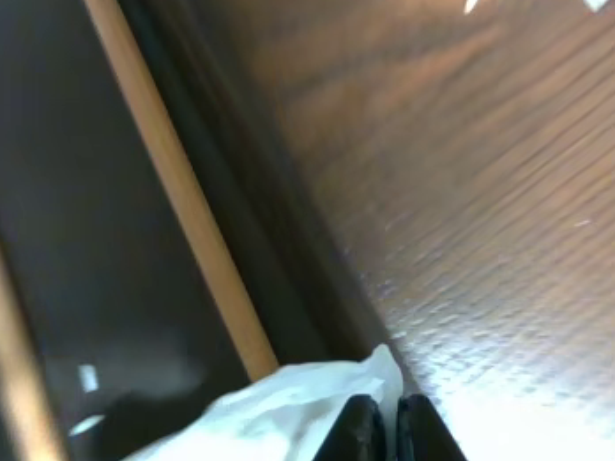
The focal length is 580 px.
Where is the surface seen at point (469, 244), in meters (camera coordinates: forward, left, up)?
(0.142, -0.041, -0.004)

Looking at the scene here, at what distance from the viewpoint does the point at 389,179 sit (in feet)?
0.468

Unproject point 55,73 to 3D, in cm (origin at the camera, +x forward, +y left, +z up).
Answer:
(14.0, 5.7, 3.6)

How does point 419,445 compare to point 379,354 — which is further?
point 379,354

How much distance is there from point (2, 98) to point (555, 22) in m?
0.135

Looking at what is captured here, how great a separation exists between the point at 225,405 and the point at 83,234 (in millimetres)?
53

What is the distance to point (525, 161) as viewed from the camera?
0.141m

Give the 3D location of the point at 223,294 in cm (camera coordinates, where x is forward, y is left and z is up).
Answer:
(13.9, 1.9, -1.5)

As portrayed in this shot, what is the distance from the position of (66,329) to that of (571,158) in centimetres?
13.1

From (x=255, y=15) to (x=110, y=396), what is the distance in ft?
0.321

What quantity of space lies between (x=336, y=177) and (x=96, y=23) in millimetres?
64

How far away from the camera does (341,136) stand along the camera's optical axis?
0.469 feet

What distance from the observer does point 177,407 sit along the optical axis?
0.466 ft

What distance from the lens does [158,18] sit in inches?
5.43

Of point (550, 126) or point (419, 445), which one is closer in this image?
point (419, 445)

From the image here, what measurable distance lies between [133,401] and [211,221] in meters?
0.047

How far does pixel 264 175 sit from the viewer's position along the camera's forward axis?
0.140m

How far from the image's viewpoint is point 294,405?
0.116 m

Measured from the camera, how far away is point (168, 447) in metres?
0.128

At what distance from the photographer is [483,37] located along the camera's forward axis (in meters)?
0.141

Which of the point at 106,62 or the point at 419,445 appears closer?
the point at 419,445
